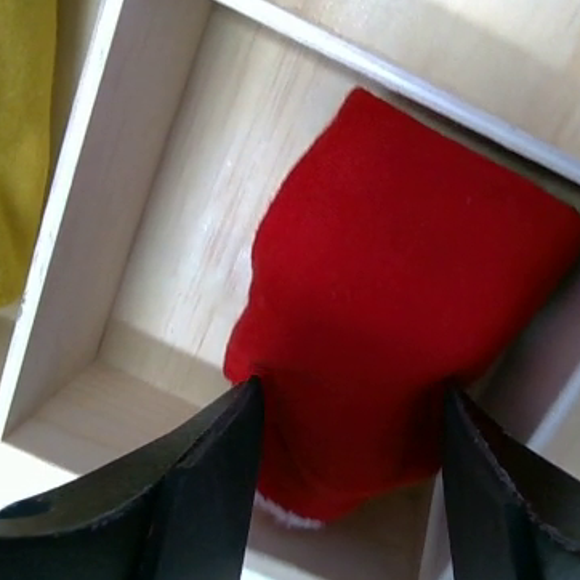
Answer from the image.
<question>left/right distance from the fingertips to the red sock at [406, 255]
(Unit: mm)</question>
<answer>Right 12 mm.</answer>
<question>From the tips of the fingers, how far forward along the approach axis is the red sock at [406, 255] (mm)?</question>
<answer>11 mm.</answer>
